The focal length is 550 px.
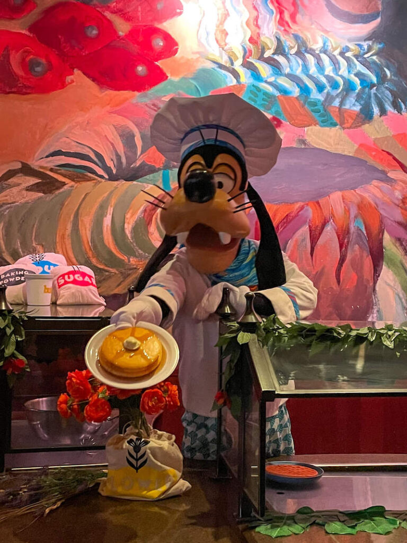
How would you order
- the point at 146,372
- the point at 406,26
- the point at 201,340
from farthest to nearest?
the point at 406,26
the point at 201,340
the point at 146,372

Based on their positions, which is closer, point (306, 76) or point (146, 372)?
point (146, 372)

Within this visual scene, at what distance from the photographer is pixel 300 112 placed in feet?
9.27

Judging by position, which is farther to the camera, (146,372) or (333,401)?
(333,401)

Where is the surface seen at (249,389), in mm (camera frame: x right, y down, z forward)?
(92, 235, 1102)

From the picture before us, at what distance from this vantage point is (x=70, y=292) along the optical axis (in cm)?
211

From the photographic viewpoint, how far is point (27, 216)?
2.66m

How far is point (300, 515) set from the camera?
104 centimetres

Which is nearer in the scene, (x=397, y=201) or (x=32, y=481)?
(x=32, y=481)

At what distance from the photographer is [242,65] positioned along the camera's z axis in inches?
110

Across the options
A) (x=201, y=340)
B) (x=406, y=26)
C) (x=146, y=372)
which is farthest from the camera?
(x=406, y=26)

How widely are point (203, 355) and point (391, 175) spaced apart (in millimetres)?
1910

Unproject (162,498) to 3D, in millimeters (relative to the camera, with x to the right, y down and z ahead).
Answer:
(-89, 490, 1194)

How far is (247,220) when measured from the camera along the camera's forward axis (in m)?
1.43

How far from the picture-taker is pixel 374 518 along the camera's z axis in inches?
40.7

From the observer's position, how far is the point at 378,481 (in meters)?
1.27

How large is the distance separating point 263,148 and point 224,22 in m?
1.57

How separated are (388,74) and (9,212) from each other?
2066 mm

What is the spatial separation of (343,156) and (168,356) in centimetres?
200

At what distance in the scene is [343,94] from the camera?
2.86 m

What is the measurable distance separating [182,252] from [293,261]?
4.46ft

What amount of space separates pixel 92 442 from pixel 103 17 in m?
2.19

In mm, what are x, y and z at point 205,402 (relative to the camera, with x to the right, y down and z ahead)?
(6, 335, 1418)
